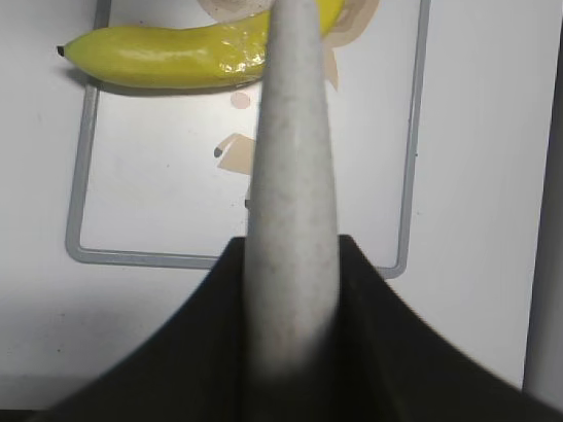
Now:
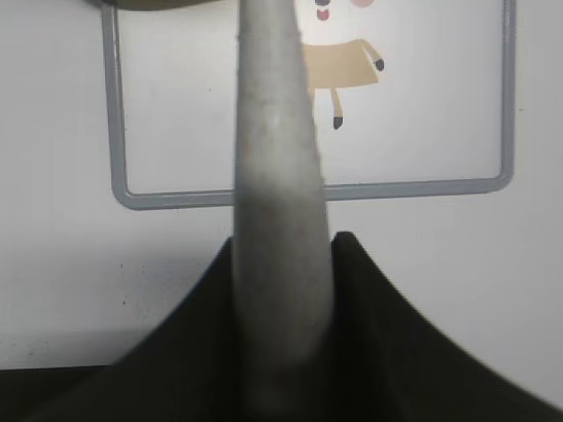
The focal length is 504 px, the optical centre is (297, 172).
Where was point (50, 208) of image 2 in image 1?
[3, 254]
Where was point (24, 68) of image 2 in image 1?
[3, 127]
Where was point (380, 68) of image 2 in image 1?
hidden
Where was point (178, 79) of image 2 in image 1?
[143, 155]
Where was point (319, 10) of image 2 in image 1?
hidden
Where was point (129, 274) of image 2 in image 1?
[66, 323]
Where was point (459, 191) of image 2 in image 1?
hidden
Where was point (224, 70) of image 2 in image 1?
[184, 153]
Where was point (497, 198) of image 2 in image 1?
[392, 284]
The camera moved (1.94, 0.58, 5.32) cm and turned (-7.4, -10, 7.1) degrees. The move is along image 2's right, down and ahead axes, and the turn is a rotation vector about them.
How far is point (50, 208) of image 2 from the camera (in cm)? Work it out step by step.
Same point in image 1: (3, 254)
Lens distortion: small
Without the rotation = (3, 254) rotated by (7.4, 10, -7.1) degrees = (121, 212)
Shift in x = 121 - 50 = 71 px
Pixels from centre = 121 - 297 = -176 px
Depth = (focal length * move right - pixels from centre * move ahead) / shift = (504 * 1.94 - (-176) * 5.32) / 71 = (977.76 - (-936.32)) / 71 = 1914.08 / 71 = 27.0 cm
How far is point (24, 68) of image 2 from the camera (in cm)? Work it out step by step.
Same point in image 1: (3, 127)
Lens distortion: small
Without the rotation = (3, 127) rotated by (7.4, 10, -7.1) degrees = (101, 96)
Shift in x = 101 - 24 = 77 px
Pixels from centre = 101 - 297 = -196 px
Depth = (focal length * move right - pixels from centre * move ahead) / shift = (504 * 1.94 - (-196) * 5.32) / 77 = (977.76 - (-1042.72)) / 77 = 2020.48 / 77 = 26.2 cm
